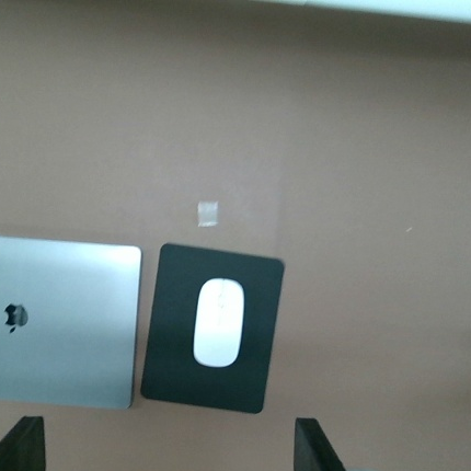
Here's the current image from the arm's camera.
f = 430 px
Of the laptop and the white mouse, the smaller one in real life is the white mouse.
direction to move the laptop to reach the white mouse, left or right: right
